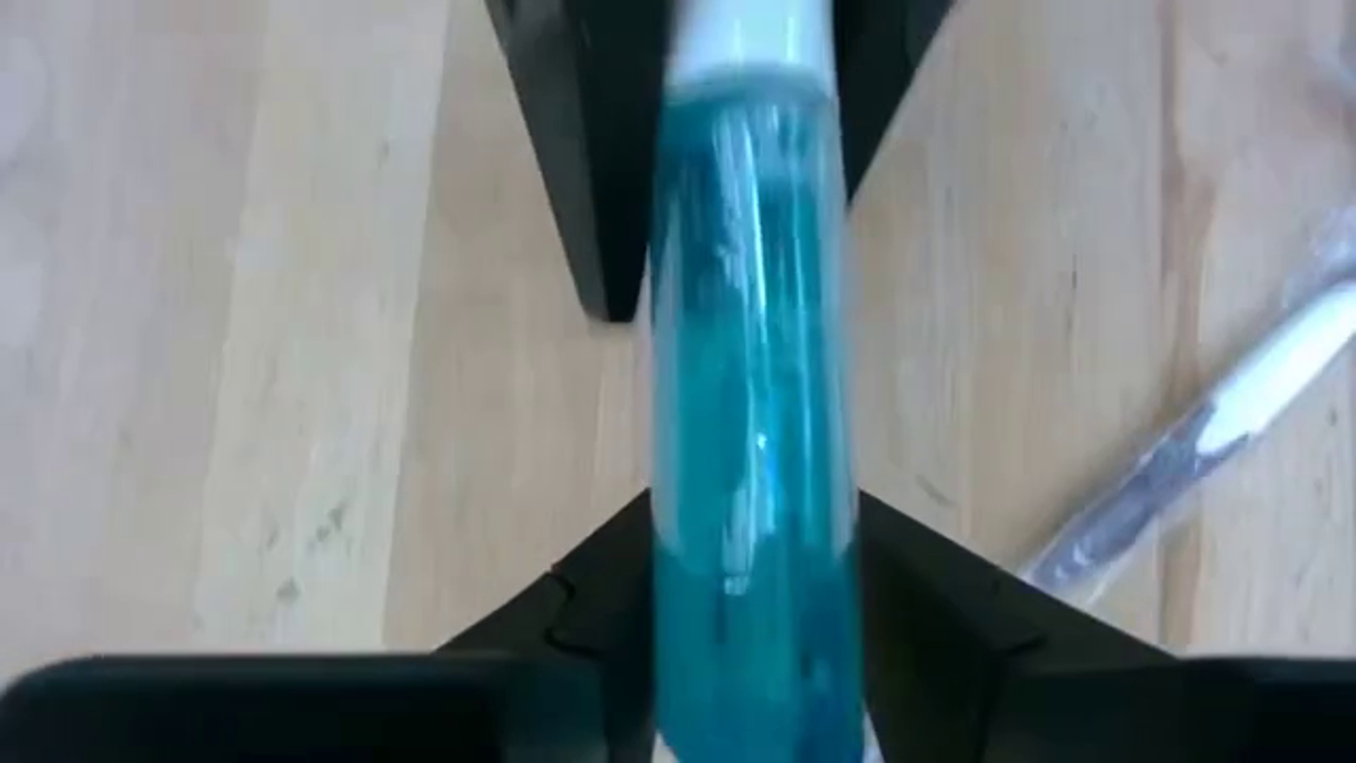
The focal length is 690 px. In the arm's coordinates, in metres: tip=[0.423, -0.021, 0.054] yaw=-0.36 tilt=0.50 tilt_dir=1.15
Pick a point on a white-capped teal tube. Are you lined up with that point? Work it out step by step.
White-capped teal tube: pixel (755, 490)
Going straight down, the gripper lands at: (747, 507)
Gap right in the image: about -0.005 m
Gap up in the image: about 0.002 m
Image right, in the arm's axes = (cos(yaw), sin(yaw)) = (cos(-0.36), sin(-0.36)) = (0.936, -0.352)
Image up, in the arm's axes = (-sin(yaw), cos(yaw)) = (0.352, 0.936)
Move = gap right * image right + gap up * image up = -0.005 * (0.936, -0.352) + 0.002 * (0.352, 0.936) = (-0.004, 0.004) m
Target = tip + move = (0.423, -0.021) + (-0.004, 0.004) = (0.419, -0.017) m
Distance to move = sqrt((-0.004)^2 + 0.004^2) = 0.006 m
Lined up (within 0.02 m)? 0.006 < 0.02, so yes
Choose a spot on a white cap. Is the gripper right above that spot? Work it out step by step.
White cap: pixel (736, 34)
Going straight down, the gripper lands at: (747, 507)
Gap right in the image: about -0.007 m
Gap up in the image: about 0.049 m
Image right, in the arm's axes = (cos(yaw), sin(yaw)) = (cos(-0.36), sin(-0.36)) = (0.936, -0.352)
Image up, in the arm's axes = (-sin(yaw), cos(yaw)) = (0.352, 0.936)
Move = gap right * image right + gap up * image up = -0.007 * (0.936, -0.352) + 0.049 * (0.352, 0.936) = (0.011, 0.048) m
Target = tip + move = (0.423, -0.021) + (0.011, 0.048) = (0.434, 0.027) m
Distance to move = sqrt(0.011^2 + 0.048^2) = 0.049 m
Lined up (within 0.02 m)? 0.049 >= 0.02, so no
